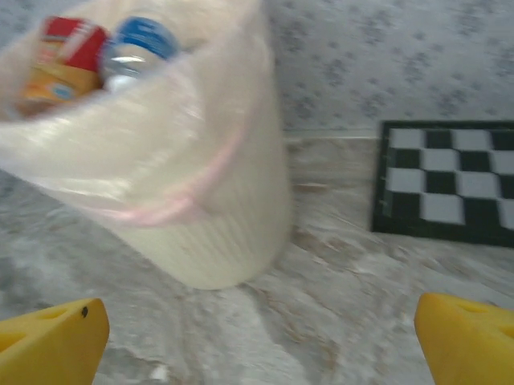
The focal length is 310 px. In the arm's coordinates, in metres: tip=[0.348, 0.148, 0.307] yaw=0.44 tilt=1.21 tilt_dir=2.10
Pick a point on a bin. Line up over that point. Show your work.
Bin: pixel (172, 160)
Going straight down, the gripper lands: below the picture
Offset right in the picture ≈ -0.069 m
Offset up in the picture ≈ 0.126 m
Picture right, in the arm's axes = (cos(yaw), sin(yaw)) = (cos(0.44), sin(0.44)) = (0.905, 0.426)
Picture up, in the arm's axes = (-sin(yaw), cos(yaw)) = (-0.426, 0.905)
Move = offset right × picture right + offset up × picture up = -0.069 × (0.905, 0.426) + 0.126 × (-0.426, 0.905) = (-0.116, 0.085) m
Target = tip + move = (0.348, 0.148) + (-0.116, 0.085) = (0.232, 0.233) m
Length of the move = √((-0.116)² + 0.085²) = 0.144 m
Lined up already (within 0.02 m)? 0.144 ≥ 0.02, so no
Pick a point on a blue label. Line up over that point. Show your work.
Blue label: pixel (143, 32)
Going straight down, the gripper lands: below the picture
Offset right in the picture ≈ -0.092 m
Offset up in the picture ≈ 0.238 m
Picture right, in the arm's axes = (cos(yaw), sin(yaw)) = (cos(0.44), sin(0.44)) = (0.905, 0.426)
Picture up, in the arm's axes = (-sin(yaw), cos(yaw)) = (-0.426, 0.905)
Move = offset right × picture right + offset up × picture up = -0.092 × (0.905, 0.426) + 0.238 × (-0.426, 0.905) = (-0.185, 0.176) m
Target = tip + move = (0.348, 0.148) + (-0.185, 0.176) = (0.163, 0.324) m
Length of the move = √((-0.185)² + 0.176²) = 0.255 m
Lined up already (within 0.02 m)? 0.255 ≥ 0.02, so no
